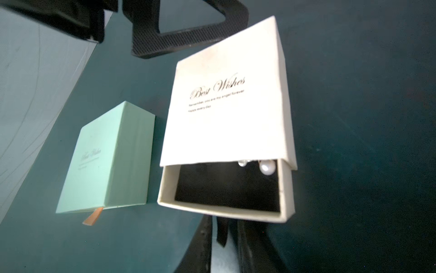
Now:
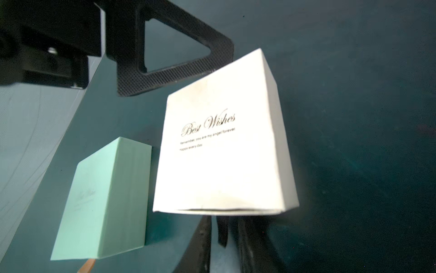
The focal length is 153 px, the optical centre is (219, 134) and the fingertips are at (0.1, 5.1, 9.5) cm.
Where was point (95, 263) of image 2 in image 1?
[100, 214]
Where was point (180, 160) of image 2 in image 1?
[188, 121]
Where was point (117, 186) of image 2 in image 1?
[122, 146]
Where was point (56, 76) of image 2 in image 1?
[76, 24]
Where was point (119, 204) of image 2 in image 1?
[124, 163]
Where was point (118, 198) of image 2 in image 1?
[123, 157]
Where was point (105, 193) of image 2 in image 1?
[111, 151]
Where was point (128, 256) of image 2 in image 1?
[130, 214]
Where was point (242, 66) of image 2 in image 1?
[254, 33]
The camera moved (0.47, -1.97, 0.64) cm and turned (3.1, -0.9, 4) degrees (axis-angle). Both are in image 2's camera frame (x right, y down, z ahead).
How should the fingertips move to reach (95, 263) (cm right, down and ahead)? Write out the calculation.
Match in image 1: (100, 214)
Lens distortion: small, but non-square pixels can throw off triangulation
Depth by eye ≈ 17.2 cm
Right of the camera ≈ -14.0 cm
Down from the camera ≈ 13.5 cm
Offset = (right, down, depth) - fingertips = (-14.0, 13.5, 17.2) - (0.1, 5.1, 9.5) = (-14.1, 8.4, 7.7) cm
Between the fingers? no
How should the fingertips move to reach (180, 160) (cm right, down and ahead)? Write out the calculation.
Match in image 1: (188, 121)
Lens distortion: small
Without the rotation = (188, 121) rotated by (-3.1, 0.9, -4) degrees = (190, 131)
Disparity in y = 131 - 160 = -29 px
Pixels from centre = 131 - 134 = -3 px
Depth = (focal length × move down - pixels from centre × move ahead) / disparity = (153 × (-1.97) - (-3) × 0.64) / (-29) = (-301.41 - (-1.92)) / (-29) = -299.49 / (-29) = 10.3 cm
Right of the camera ≈ -2.6 cm
Down from the camera ≈ 1.6 cm
Offset = (right, down, depth) - fingertips = (-2.6, 1.6, 10.3) - (0.1, 5.1, 9.5) = (-2.7, -3.5, 0.8) cm
Between the fingers? no
